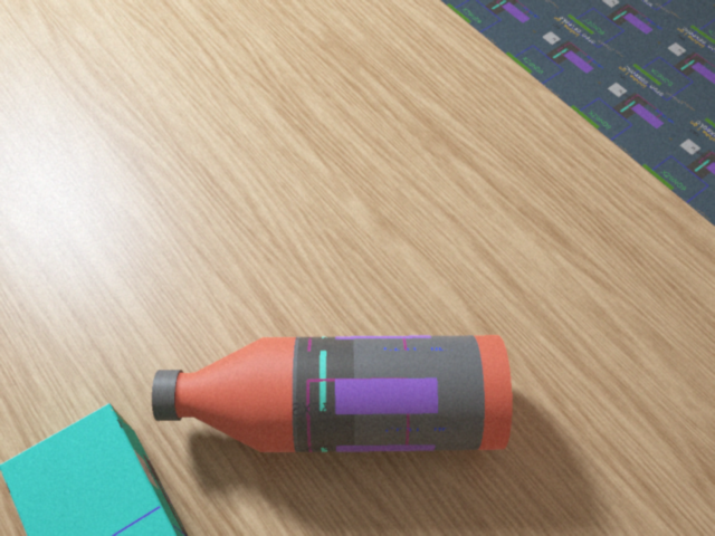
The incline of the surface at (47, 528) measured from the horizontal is 0 degrees.
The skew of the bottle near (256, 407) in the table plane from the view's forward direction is 88 degrees.
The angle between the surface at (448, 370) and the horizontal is 2 degrees.
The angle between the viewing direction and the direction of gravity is 29 degrees.
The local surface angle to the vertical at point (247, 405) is 50 degrees.
